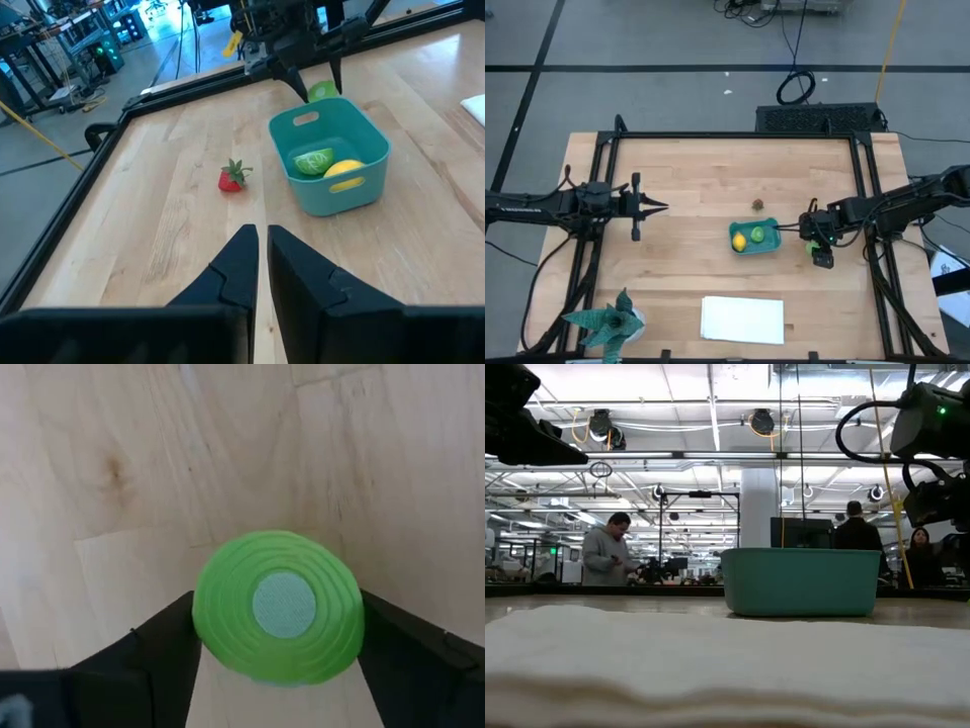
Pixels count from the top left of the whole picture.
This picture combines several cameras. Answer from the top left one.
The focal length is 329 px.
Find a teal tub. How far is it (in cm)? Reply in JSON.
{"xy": [313, 197], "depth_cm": 31.9}
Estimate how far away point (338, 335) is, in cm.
5.3
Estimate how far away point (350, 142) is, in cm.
40.7
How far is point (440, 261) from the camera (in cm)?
26.6
